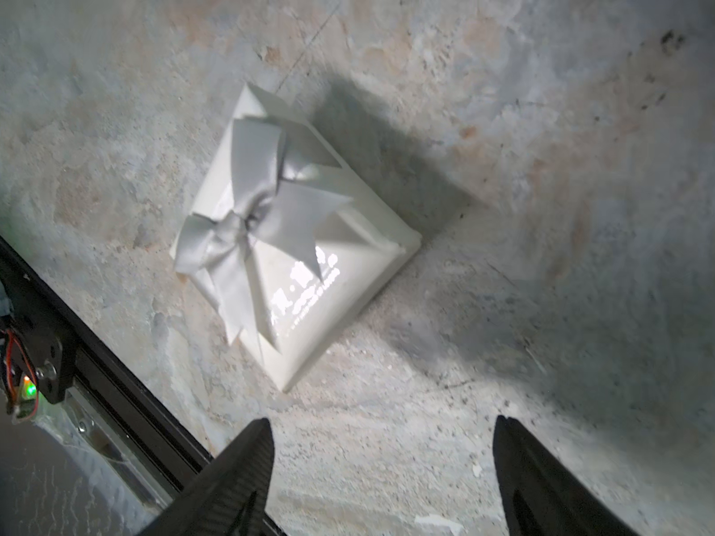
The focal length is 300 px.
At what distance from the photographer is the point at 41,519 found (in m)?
0.334

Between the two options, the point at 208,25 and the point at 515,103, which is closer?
the point at 515,103

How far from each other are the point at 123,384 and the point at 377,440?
201 millimetres

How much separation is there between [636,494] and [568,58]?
0.142 m

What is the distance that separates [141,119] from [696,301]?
0.260m

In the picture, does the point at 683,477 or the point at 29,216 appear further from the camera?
the point at 29,216

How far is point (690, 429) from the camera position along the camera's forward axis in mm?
92

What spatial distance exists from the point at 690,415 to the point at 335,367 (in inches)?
5.19

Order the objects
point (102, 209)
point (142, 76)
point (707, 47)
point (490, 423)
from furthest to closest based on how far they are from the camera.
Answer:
point (102, 209) > point (142, 76) > point (490, 423) > point (707, 47)

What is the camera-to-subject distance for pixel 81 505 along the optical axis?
286mm

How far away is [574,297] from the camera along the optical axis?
0.100 meters

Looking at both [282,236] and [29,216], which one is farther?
[29,216]

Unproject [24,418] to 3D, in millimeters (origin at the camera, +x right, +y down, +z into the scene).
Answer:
(-265, 113, 262)

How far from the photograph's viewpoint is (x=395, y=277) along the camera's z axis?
12.7cm

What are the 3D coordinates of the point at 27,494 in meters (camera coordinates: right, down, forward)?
(-0.340, 0.218, 0.338)

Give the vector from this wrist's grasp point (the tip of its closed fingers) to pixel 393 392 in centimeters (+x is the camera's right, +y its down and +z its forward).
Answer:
(1.0, 0.3, 4.1)

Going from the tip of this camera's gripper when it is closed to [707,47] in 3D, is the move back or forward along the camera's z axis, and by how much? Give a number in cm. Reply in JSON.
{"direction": "back", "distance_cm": 1.9}

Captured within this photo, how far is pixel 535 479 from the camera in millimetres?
75

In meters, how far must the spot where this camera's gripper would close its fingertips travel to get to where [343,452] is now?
0.072

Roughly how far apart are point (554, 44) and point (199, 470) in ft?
0.916

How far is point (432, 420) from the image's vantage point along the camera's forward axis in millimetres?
130

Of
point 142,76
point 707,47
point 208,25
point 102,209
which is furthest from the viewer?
point 102,209

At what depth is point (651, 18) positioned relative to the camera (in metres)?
0.080

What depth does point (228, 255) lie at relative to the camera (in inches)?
4.22

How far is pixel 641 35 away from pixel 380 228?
0.093 meters

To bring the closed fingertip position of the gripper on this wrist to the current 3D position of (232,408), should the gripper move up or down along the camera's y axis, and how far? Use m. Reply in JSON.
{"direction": "down", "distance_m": 0.029}

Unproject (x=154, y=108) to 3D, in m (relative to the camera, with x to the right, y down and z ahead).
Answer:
(-0.110, -0.082, 0.173)
